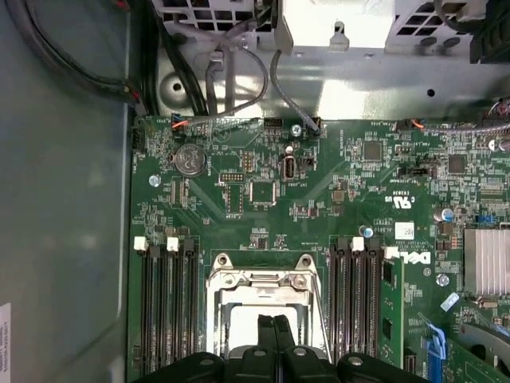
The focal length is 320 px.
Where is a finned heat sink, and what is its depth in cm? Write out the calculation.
Location: (485, 259)
Opposite edges: (486, 229), (486, 295)
Size in the image = 295 - 229 = 66 px
Actual size ~ 4.2 cm
Depth = focal length * actual size / size in the image = 320 * 4.2 / 66 = 20.4 cm
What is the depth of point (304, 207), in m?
0.212
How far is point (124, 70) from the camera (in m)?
0.204
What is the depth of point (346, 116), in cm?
22.7
